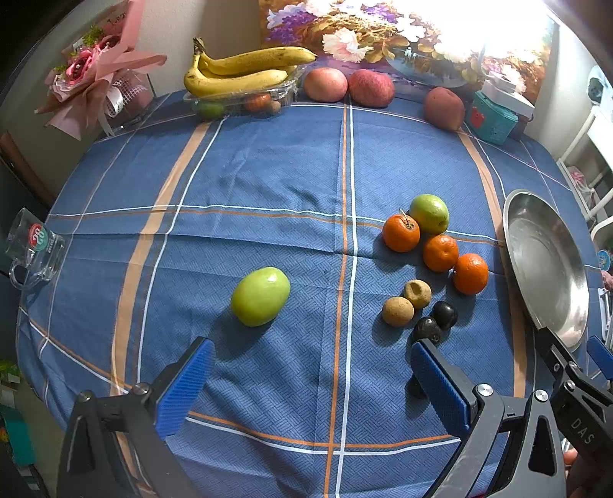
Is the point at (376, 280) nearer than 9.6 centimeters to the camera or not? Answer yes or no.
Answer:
No
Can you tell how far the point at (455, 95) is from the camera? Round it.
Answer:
I'd estimate 26 centimeters.
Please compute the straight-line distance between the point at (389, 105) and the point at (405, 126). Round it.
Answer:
About 7 centimeters.
